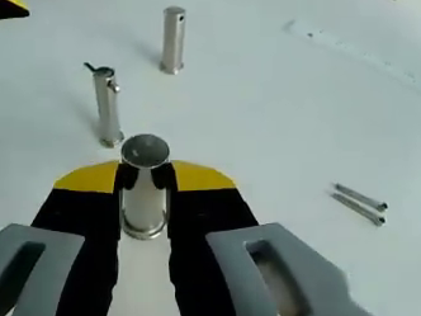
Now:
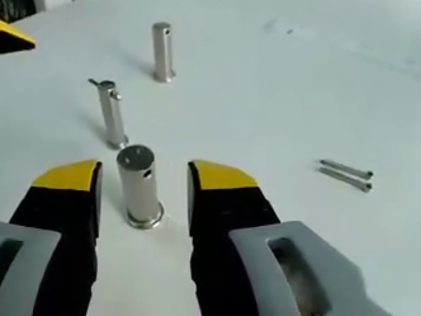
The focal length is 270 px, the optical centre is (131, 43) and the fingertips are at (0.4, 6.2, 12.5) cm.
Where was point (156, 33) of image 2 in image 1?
[169, 18]
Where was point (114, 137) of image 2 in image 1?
[108, 133]
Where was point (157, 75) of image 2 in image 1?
[164, 65]
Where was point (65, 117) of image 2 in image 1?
[56, 103]
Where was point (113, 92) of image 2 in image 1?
[111, 81]
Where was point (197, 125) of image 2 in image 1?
[203, 127]
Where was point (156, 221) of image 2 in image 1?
[157, 231]
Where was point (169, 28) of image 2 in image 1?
[183, 14]
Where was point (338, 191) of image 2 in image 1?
[351, 222]
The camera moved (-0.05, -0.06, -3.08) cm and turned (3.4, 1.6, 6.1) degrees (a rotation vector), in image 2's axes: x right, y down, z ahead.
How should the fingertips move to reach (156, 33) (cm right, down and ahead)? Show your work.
Match in image 1: (169, 18)
Lens distortion: small
Corrected for the turn = (169, 18) rotated by (-3.4, -1.6, -6.1) degrees = (159, 31)
Parallax in x = 159 - 156 = 3 px, too small to triangulate
Depth ≈ 27.9 cm
Right of the camera = (x - centre x) × depth / focal length = (156 - 131) × 27.9 / 270 = 2.6 cm
Down from the camera = (y - centre y) × depth / focal length = (33 - 43) × 27.9 / 270 = -1.0 cm
Offset = (right, down, depth) - fingertips = (2.6, -1.0, 27.9) - (0.4, 6.2, 12.5) = (2.2, -7.2, 15.4) cm
Between the fingers? no
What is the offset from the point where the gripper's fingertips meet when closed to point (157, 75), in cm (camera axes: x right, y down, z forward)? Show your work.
Match in image 1: (164, 65)
Lens distortion: small
Corrected for the turn = (164, 65) rotated by (-3.4, -1.6, -6.1) degrees = (160, 78)
Parallax in x = 160 - 157 = 3 px, too small to triangulate
Depth ≈ 30.0 cm
Right of the camera = (x - centre x) × depth / focal length = (157 - 131) × 30.0 / 270 = 2.9 cm
Down from the camera = (y - centre y) × depth / focal length = (75 - 43) × 30.0 / 270 = 3.6 cm
Offset = (right, down, depth) - fingertips = (2.9, 3.6, 30.0) - (0.4, 6.2, 12.5) = (2.5, -2.6, 17.5) cm
Between the fingers? no
